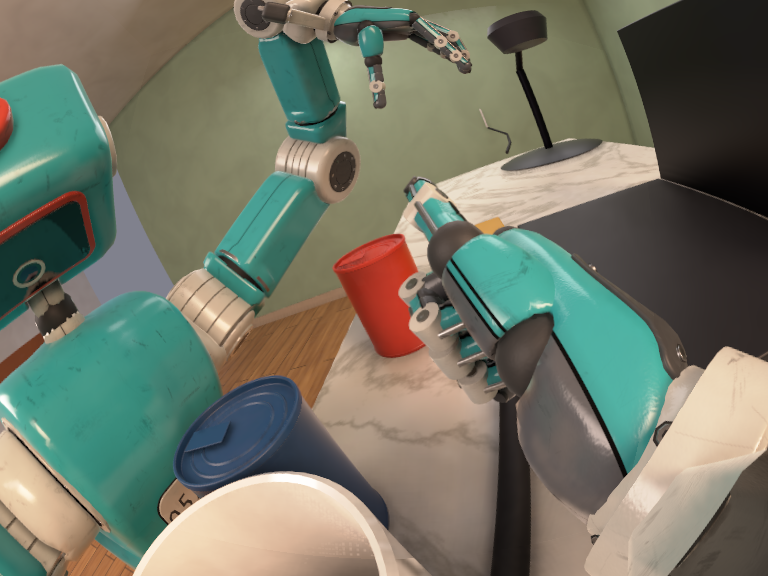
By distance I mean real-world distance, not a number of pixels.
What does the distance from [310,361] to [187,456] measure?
2042 millimetres

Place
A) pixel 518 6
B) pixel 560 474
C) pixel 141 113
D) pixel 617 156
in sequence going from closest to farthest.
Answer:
pixel 560 474
pixel 617 156
pixel 518 6
pixel 141 113

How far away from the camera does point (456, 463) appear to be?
17.0 centimetres

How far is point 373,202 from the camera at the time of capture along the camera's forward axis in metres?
2.549

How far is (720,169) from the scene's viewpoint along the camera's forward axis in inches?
8.58

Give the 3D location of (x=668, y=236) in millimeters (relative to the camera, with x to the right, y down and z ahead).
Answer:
(257, -47, 235)

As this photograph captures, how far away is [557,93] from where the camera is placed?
1965mm

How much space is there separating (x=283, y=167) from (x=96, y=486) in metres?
0.359

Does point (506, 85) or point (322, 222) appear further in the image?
point (322, 222)

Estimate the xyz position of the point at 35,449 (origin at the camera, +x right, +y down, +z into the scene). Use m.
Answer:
(-0.194, 0.090, 0.105)

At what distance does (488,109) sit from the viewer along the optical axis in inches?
83.34

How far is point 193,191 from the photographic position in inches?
107.54

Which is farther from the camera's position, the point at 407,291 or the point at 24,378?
the point at 24,378

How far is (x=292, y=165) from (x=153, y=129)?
10.773ft

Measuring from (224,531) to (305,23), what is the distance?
0.314 metres

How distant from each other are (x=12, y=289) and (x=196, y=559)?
17.9cm

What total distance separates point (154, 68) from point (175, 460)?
11.549 ft

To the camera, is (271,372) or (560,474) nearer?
(560,474)

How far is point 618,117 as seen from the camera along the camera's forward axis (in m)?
1.929

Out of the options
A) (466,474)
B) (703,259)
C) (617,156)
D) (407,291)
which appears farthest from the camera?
(617,156)

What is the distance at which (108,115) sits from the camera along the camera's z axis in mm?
2365

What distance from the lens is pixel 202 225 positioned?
2.865m

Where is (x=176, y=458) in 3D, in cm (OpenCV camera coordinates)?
(-9.0, 7.4, 11.8)
